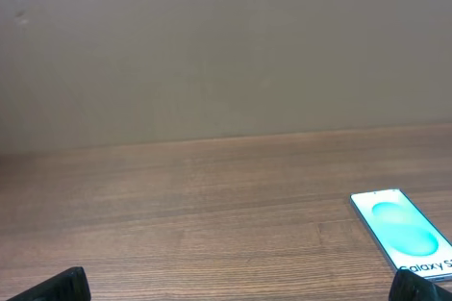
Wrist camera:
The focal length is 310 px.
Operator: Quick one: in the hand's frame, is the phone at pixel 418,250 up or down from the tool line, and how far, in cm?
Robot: The TCP, moving up or down in the tool frame to center on the phone at pixel 418,250, needs to go 13.8 cm down.
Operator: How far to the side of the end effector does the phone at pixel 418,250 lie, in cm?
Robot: In the left-right direction, the phone at pixel 418,250 is displaced from the claw by 17.9 cm right.
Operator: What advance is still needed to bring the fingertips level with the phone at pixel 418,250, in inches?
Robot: The gripper's remaining advance to be level with the phone at pixel 418,250 is 7.1 in.
